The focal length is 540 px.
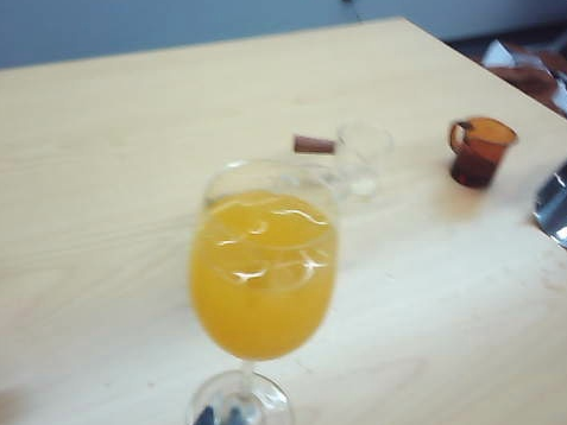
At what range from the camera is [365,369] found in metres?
0.422

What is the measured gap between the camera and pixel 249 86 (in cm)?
74.3

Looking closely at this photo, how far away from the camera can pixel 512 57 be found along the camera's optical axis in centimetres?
289.7

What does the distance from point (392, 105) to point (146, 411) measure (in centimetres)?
53.4

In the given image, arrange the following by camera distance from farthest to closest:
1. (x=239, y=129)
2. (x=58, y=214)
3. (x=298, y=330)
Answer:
(x=239, y=129) → (x=58, y=214) → (x=298, y=330)

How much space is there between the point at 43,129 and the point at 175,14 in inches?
59.58

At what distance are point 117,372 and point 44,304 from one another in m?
0.090

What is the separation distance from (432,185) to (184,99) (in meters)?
0.328

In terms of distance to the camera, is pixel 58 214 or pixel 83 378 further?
pixel 58 214

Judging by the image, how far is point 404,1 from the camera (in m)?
2.600

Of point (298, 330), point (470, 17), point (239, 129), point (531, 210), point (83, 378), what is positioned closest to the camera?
point (298, 330)

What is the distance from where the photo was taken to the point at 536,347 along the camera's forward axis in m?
0.462

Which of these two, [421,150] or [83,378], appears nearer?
[83,378]

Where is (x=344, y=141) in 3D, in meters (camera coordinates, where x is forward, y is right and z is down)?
(0.657, 0.074, -0.086)

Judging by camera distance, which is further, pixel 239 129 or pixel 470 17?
pixel 470 17

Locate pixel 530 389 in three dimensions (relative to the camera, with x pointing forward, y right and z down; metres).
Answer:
(0.428, 0.193, 0.139)

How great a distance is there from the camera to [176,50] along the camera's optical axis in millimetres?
795

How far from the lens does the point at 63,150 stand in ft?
1.916

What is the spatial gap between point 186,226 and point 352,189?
0.190 metres

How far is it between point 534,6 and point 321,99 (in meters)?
2.944

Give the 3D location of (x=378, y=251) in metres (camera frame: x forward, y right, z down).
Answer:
(0.527, 0.093, 0.038)

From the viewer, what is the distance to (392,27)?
960 mm

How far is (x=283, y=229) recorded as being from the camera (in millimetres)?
251
